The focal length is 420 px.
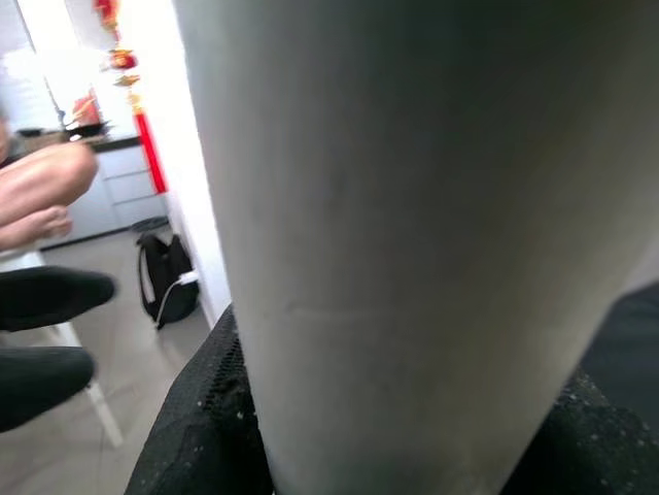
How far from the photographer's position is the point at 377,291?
52mm

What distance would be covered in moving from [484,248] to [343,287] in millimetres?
18

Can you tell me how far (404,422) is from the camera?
6.2 centimetres

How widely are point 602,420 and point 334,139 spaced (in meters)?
0.06

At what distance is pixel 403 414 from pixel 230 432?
0.03m

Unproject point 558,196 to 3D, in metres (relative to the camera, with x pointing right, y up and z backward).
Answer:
(0.025, 0.005, -0.046)

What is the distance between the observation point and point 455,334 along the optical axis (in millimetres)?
53

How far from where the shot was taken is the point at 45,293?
22.1 cm

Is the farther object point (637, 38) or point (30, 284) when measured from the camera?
point (30, 284)

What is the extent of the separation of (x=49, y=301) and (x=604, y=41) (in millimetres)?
261

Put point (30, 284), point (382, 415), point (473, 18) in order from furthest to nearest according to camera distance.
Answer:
point (30, 284) → point (382, 415) → point (473, 18)

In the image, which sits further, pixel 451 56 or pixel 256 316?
pixel 256 316

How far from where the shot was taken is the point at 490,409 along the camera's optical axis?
0.200 feet

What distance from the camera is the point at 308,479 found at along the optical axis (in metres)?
0.06

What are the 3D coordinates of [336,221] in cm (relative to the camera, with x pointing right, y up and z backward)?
(0.0, 0.3, -4.9)

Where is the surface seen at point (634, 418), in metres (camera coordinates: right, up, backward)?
(0.046, -0.026, -0.063)

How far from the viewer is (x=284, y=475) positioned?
0.06m

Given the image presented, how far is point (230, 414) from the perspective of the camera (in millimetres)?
62

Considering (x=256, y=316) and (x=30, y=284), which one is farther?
(x=30, y=284)

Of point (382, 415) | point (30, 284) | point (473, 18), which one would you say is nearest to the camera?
point (473, 18)

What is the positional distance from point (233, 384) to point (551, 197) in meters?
0.05

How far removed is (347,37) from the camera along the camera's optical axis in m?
0.04

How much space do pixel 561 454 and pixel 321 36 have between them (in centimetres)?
6.6
